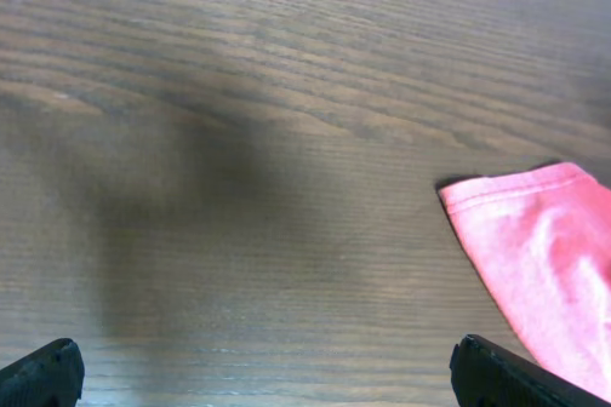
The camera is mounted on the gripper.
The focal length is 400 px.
How far must the jaws travel forward to reach the level of the coral cloth at [554, 235], in cm? Answer: 18 cm
quick check: the coral cloth at [554, 235] left or right of the tool tip Answer: Right
